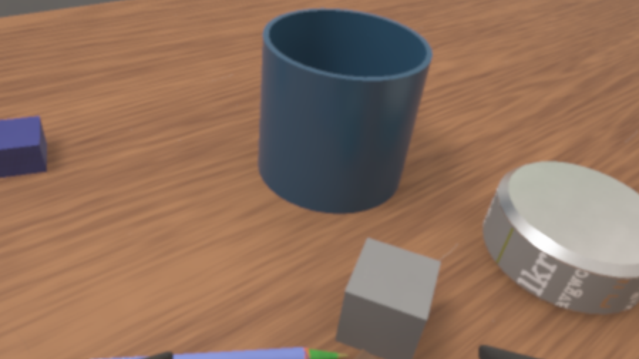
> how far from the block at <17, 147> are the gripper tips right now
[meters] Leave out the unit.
0.213
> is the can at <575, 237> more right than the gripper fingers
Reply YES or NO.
YES
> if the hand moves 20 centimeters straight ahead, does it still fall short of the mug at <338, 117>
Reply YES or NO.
NO
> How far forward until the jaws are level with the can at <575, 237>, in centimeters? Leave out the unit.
8.4
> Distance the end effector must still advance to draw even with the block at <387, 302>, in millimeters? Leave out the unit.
43
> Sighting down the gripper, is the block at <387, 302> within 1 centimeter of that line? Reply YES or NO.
NO
